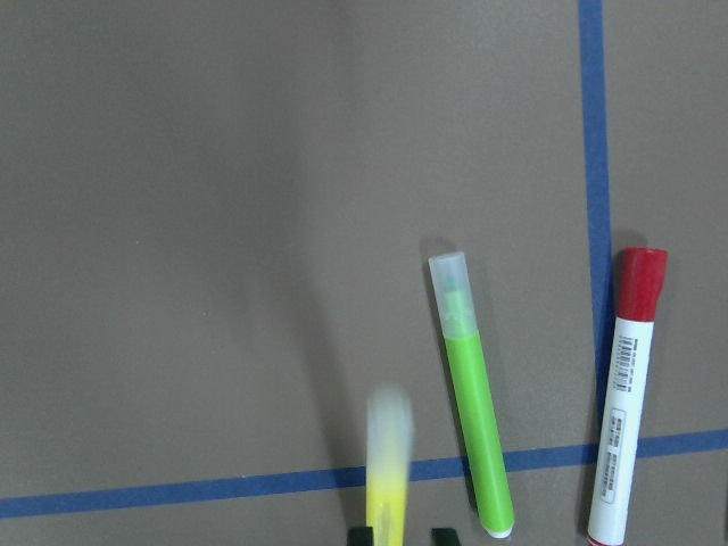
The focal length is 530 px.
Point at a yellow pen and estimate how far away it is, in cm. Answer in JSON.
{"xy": [387, 466], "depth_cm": 25.0}
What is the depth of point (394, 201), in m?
0.230
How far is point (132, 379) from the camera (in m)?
0.240
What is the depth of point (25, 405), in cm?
24.1
